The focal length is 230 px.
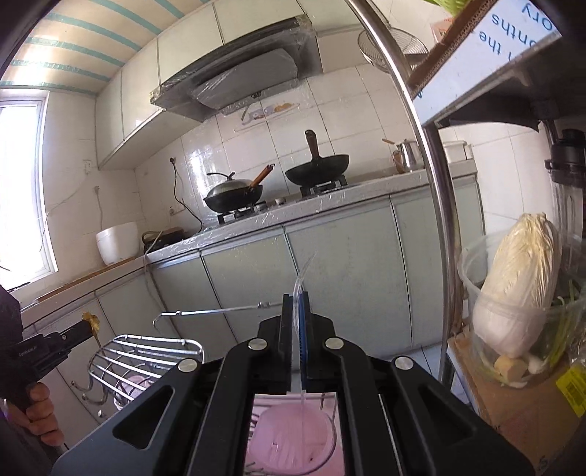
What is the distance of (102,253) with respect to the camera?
1.053m

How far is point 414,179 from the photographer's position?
67.4cm

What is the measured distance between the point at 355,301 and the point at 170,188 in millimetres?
1514

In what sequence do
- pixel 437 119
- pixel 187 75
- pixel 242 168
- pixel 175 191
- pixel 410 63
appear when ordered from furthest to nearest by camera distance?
pixel 175 191 > pixel 242 168 > pixel 187 75 > pixel 410 63 > pixel 437 119

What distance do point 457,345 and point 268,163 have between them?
4.351 ft

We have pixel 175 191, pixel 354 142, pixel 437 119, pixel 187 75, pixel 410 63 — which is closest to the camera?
pixel 437 119

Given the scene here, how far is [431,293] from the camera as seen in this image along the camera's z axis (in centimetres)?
75.6

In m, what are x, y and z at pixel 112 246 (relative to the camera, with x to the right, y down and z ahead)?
(-1.084, 0.026, 1.024)

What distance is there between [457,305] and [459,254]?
93 mm

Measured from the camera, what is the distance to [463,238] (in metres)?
0.681

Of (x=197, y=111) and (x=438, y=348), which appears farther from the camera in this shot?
(x=197, y=111)

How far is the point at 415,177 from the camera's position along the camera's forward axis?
672mm

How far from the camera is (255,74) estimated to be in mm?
990

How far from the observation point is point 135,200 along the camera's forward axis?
155.5 cm

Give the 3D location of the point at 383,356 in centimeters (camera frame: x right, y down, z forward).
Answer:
(40.1, 51.5, 86.7)

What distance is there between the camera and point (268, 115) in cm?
126.5

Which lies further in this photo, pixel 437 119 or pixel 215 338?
pixel 215 338

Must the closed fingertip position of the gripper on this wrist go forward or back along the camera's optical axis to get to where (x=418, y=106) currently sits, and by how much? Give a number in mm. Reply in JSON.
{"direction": "forward", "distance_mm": 101}

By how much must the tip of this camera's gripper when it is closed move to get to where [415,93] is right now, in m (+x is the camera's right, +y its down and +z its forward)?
(0.160, -0.233, 0.090)

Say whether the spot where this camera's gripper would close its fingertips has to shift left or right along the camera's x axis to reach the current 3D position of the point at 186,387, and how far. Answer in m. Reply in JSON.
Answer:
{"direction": "left", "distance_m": 0.035}

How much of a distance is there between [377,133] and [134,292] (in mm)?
1574

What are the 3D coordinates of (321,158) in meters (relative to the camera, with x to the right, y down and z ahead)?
(0.113, -0.341, 0.878)

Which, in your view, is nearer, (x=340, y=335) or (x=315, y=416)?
(x=315, y=416)

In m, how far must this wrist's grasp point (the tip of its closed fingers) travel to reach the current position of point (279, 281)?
0.750

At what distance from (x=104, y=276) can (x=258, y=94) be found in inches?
52.97

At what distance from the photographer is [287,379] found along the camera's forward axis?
2.80 inches

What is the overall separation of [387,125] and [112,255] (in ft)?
5.980
